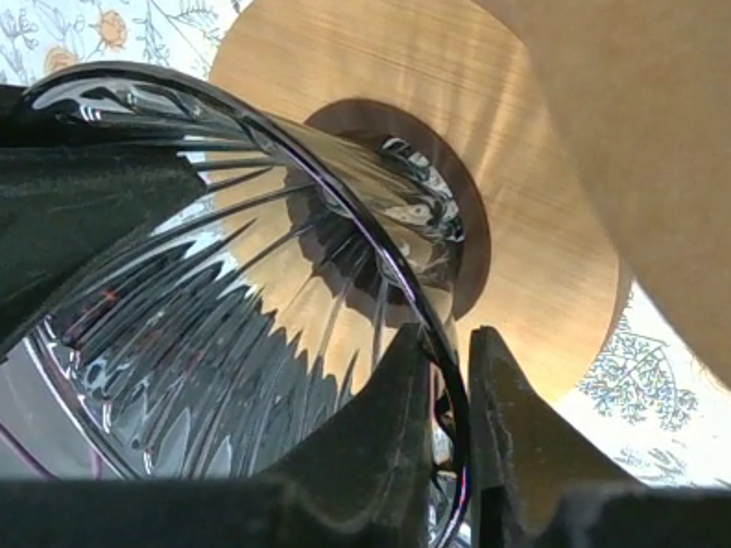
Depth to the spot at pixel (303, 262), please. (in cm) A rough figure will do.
Somewhere near 19 centimetres.
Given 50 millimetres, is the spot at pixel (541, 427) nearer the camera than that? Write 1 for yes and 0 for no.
0
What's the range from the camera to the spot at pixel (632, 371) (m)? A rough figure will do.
It's 0.30 metres away.
